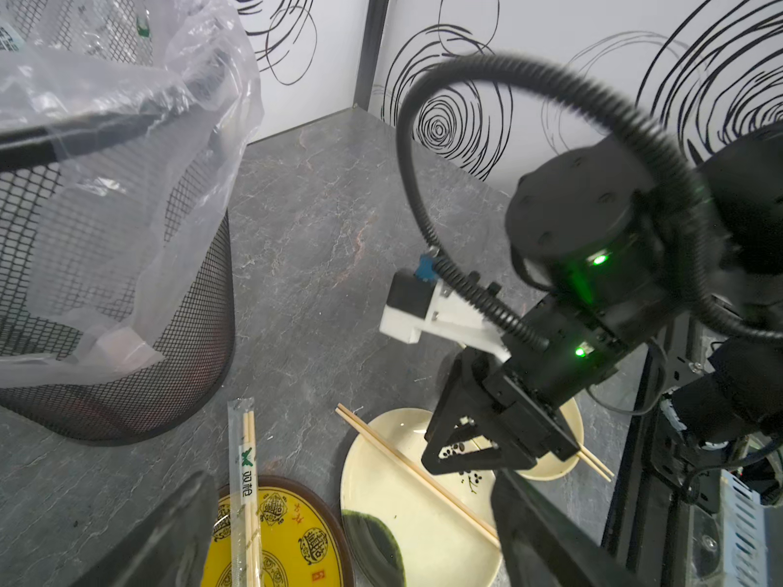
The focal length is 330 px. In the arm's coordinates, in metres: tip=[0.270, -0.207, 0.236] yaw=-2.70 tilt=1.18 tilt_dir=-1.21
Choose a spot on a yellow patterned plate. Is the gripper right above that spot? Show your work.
Yellow patterned plate: at (308, 559)
Where the gripper would land: (303, 554)
Error right in the image: about 0.003 m
Error up in the image: about -0.003 m
Image right, in the arm's axes = (cos(yaw), sin(yaw)) = (cos(-2.70), sin(-2.70)) = (-0.904, -0.427)
Image up, in the arm's axes = (-sin(yaw), cos(yaw)) = (0.427, -0.904)
Move = error right * image right + error up * image up = 0.003 * (-0.904, -0.427) + (-0.003) * (0.427, -0.904) = (-0.004, 0.001) m
New position = tip + move = (0.270, -0.207) + (-0.004, 0.001) = (0.266, -0.206) m
Distance to move = sqrt((-0.004)^2 + 0.001^2) = 0.004 m
Lined up (within 0.02 m)? 0.004 < 0.02, so yes
